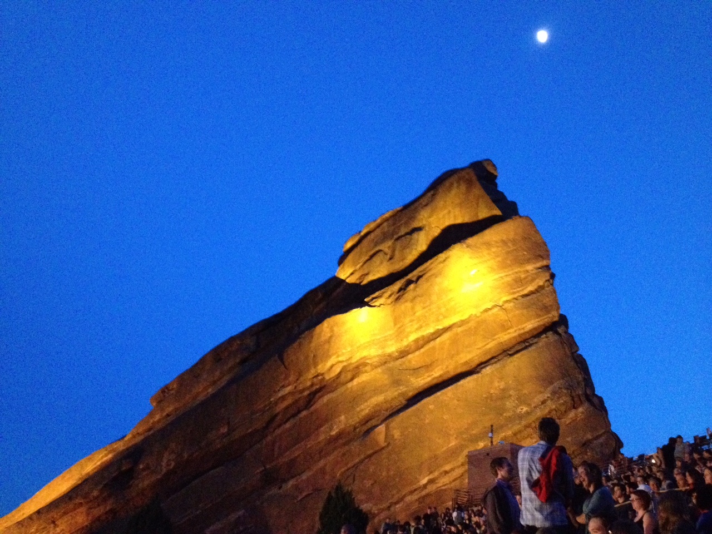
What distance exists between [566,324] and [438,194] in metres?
9.11

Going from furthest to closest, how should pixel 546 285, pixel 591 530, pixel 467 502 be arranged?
pixel 546 285, pixel 467 502, pixel 591 530

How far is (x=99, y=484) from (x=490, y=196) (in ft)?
74.2

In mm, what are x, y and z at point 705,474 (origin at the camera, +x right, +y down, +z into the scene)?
(4838, 2867, 8719)

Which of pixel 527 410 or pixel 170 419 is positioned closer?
pixel 527 410

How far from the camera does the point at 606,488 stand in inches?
278

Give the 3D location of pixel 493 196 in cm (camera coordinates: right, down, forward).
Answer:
(695, -359, 3192)

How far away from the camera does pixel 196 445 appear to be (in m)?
27.4

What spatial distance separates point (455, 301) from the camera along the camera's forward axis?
25.7 m

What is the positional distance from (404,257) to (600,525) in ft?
79.7

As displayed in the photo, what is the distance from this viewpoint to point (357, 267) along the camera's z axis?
31.9 meters

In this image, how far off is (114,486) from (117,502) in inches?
26.9

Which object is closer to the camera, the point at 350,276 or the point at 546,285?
the point at 546,285

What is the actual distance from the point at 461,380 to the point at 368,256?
32.6ft

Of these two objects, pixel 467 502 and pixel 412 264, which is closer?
pixel 467 502

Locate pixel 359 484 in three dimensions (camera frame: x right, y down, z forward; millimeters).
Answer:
(113, 8074, 23359)

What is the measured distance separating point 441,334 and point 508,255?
4.33 meters

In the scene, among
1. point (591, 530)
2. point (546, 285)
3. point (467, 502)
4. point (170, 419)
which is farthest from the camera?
point (170, 419)

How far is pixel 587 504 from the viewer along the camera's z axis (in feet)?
22.9

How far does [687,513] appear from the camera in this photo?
19.8 ft

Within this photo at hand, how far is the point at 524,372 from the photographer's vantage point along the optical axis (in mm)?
23156

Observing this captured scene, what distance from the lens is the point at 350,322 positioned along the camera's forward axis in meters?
26.9

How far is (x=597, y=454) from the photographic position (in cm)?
2098
